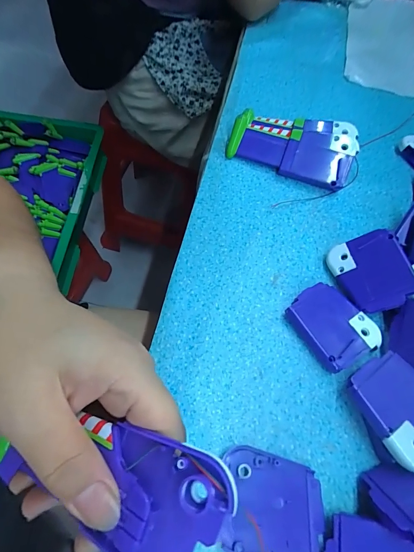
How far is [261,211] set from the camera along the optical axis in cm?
29.7

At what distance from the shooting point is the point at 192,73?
53.9 centimetres

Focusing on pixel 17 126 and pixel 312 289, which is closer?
pixel 312 289

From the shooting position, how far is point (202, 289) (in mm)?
256

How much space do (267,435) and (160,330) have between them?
0.102m

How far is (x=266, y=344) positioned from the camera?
0.239m

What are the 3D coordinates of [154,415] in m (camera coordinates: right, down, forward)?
(-0.022, 0.059, 0.136)

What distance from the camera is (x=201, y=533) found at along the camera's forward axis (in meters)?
0.121

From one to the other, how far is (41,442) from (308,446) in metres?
0.163

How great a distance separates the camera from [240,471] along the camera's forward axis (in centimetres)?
19.6

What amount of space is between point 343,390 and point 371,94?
351 millimetres

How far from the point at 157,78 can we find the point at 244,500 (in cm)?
59.8

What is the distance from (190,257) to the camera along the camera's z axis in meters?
0.270

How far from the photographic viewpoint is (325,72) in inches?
15.65

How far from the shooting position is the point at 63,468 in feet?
0.397

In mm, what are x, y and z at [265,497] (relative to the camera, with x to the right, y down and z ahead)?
(35, 131, 191)

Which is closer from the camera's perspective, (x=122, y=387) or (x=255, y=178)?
(x=122, y=387)

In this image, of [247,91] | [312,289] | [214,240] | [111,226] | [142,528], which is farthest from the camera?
[111,226]

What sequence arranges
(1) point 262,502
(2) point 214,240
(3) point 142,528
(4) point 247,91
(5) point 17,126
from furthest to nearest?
(5) point 17,126
(4) point 247,91
(2) point 214,240
(1) point 262,502
(3) point 142,528

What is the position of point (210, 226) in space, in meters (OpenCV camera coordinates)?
(0.003, -0.044, 0.285)

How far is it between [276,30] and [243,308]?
16.23 inches

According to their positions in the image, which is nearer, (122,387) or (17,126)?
(122,387)

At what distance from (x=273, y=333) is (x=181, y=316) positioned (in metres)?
0.071
